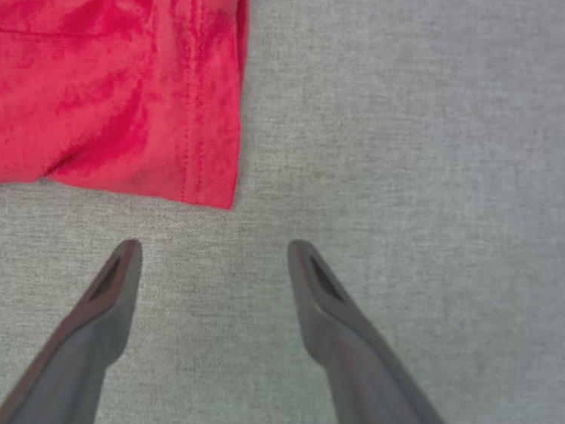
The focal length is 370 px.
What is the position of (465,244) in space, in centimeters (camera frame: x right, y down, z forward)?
(7.0, 1.3, 15.9)

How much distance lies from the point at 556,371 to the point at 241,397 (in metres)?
0.128

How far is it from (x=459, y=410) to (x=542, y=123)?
4.68 inches

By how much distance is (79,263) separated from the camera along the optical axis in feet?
0.432

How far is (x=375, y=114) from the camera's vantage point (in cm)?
15.4

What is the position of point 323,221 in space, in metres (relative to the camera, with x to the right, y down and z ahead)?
(0.015, 0.004, 0.149)

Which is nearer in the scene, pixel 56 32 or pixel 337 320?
pixel 337 320

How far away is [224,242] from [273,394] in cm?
6.4

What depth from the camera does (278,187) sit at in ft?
0.478

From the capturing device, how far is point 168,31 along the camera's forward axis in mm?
121

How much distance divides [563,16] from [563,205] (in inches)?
3.03

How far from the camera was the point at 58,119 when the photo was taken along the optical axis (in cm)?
12.2

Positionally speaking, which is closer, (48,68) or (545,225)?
(48,68)

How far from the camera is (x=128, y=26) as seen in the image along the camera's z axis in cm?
12.8

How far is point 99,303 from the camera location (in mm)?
74

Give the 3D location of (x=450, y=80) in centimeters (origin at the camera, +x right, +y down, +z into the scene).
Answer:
(6.4, -5.1, 16.0)

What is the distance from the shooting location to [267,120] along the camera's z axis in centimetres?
14.6

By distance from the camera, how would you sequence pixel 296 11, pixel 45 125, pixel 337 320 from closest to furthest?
pixel 337 320 < pixel 45 125 < pixel 296 11

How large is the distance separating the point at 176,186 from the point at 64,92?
2.07 inches

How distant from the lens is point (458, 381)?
159 mm

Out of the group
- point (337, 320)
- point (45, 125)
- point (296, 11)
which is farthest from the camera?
point (296, 11)

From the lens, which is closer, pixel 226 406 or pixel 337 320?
pixel 337 320

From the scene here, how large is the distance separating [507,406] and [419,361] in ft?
0.139
